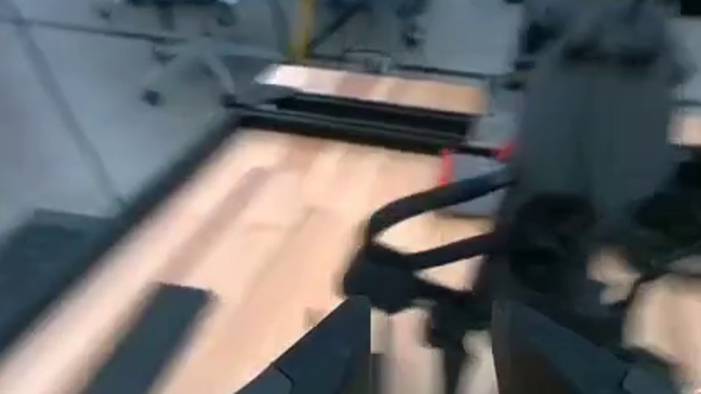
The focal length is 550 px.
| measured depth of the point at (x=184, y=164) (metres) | 0.595 |
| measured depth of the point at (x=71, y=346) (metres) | 0.416 |
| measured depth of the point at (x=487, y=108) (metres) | 0.694 |
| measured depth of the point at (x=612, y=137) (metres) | 0.193 |
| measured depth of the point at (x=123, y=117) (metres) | 2.447 |
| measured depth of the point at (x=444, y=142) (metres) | 0.606 |
